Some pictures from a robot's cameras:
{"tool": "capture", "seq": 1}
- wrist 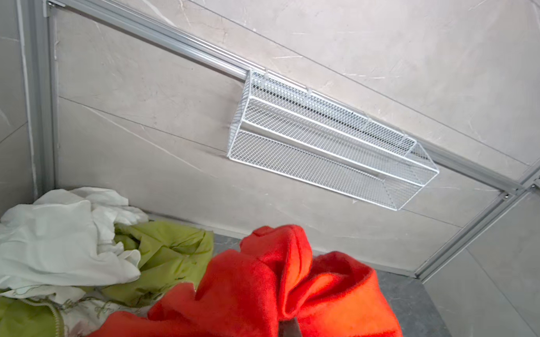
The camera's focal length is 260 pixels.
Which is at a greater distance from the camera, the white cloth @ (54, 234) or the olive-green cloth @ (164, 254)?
The olive-green cloth.
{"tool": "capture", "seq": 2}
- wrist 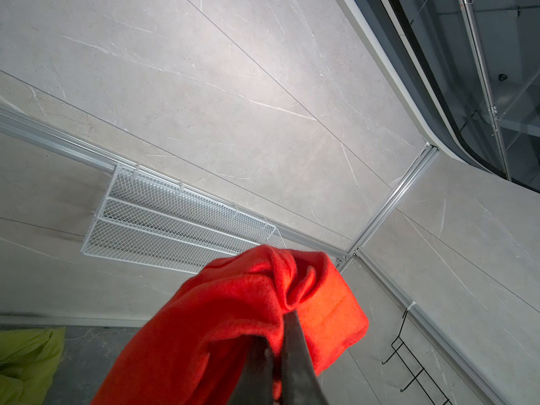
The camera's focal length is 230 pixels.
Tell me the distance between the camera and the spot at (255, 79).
Approx. 48.2 centimetres.
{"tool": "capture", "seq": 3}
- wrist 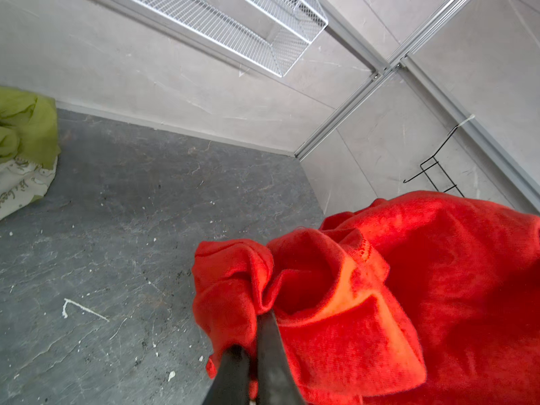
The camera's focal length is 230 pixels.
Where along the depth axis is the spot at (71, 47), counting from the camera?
Approx. 39.4 centimetres.
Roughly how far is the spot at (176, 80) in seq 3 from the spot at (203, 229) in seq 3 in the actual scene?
Approx. 34.4 centimetres.
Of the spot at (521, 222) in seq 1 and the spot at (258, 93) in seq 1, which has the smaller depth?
The spot at (258, 93) in seq 1.
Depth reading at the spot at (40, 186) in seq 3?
Approx. 34.4 centimetres.
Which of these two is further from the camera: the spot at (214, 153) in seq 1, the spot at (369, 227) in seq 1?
The spot at (369, 227) in seq 1.
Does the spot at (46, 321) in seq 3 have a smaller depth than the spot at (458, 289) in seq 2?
Yes.
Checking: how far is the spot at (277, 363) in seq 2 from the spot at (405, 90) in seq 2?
Approx. 76.6 centimetres.
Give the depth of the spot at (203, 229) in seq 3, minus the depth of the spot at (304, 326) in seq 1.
43.2 centimetres.
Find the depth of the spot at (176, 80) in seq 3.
Approx. 52.8 centimetres.
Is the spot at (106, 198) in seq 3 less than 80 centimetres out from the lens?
Yes.
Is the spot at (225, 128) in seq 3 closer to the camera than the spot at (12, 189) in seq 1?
No.
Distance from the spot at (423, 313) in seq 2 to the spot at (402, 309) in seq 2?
Approx. 6.4 centimetres.
